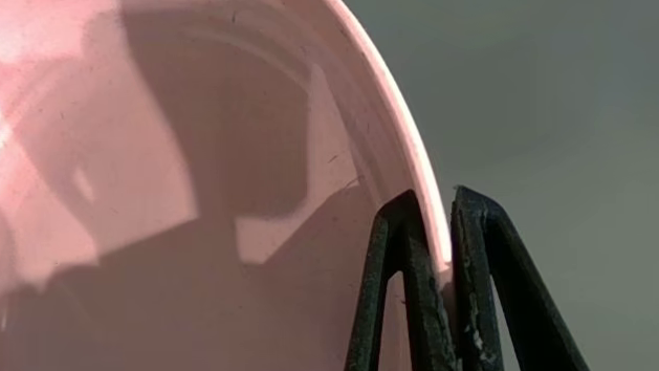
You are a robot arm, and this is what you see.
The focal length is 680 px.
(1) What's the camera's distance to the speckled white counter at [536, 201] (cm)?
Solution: I can't tell, because I don't see any speckled white counter.
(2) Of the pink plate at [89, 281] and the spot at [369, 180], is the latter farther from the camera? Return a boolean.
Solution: false
